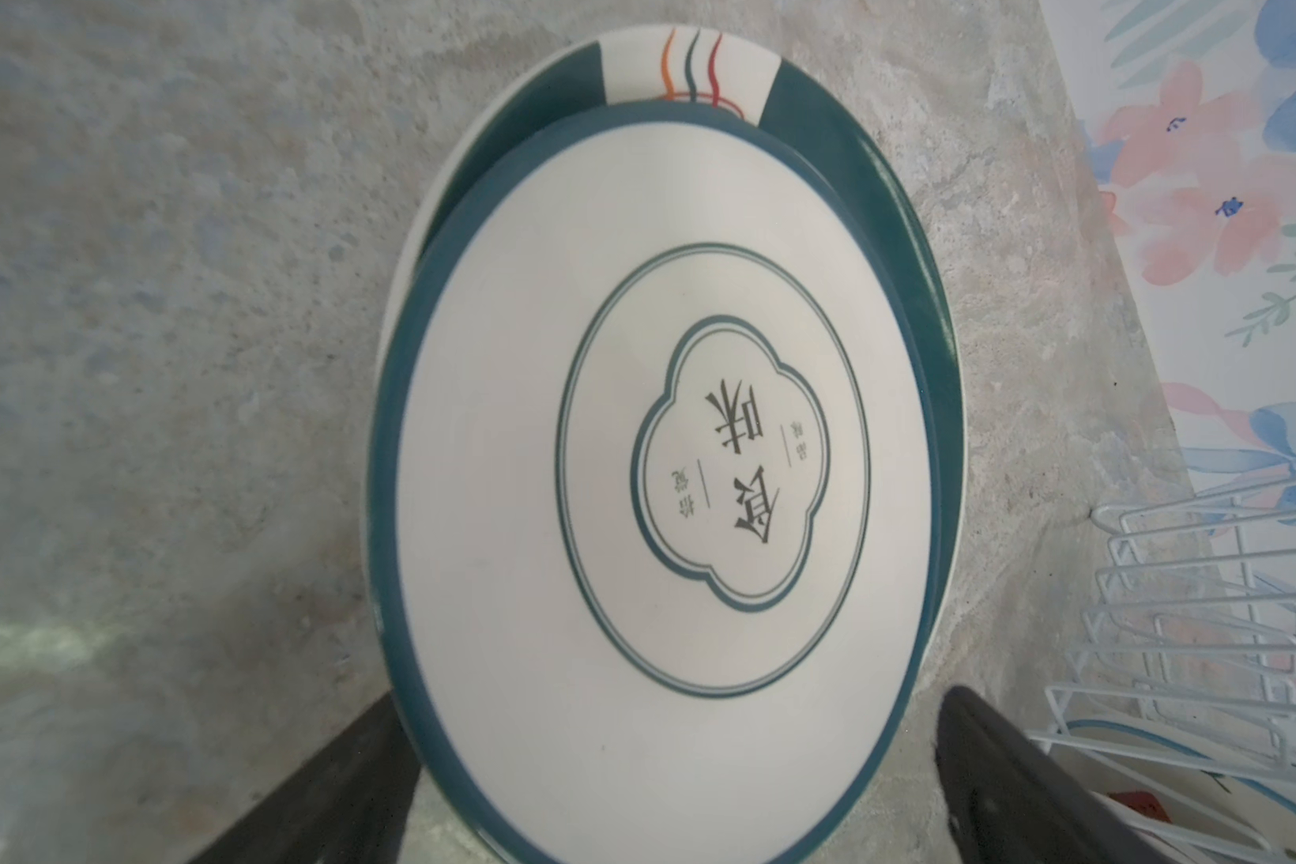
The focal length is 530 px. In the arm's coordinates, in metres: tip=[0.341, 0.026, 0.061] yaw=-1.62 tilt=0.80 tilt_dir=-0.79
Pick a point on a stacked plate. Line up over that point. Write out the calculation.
Stacked plate: pixel (657, 500)
Spot straight below the gripper: (603, 670)
Offset right in the image ≈ 0.016 m
Offset up in the image ≈ 0.034 m
Image right, in the arm's axes = (cos(yaw), sin(yaw)) = (cos(-1.62), sin(-1.62)) = (-0.049, -0.999)
Image up, in the arm's axes = (-sin(yaw), cos(yaw)) = (0.999, -0.049)
Move = offset right × image right + offset up × image up = 0.016 × (-0.049, -0.999) + 0.034 × (0.999, -0.049) = (0.033, -0.018) m
Target = tip + move = (0.341, 0.026) + (0.033, -0.018) = (0.374, 0.008) m
Distance to move = √(0.033² + (-0.018)²) = 0.038 m
Already lined up (within 0.02 m)? 0.038 ≥ 0.02, so no
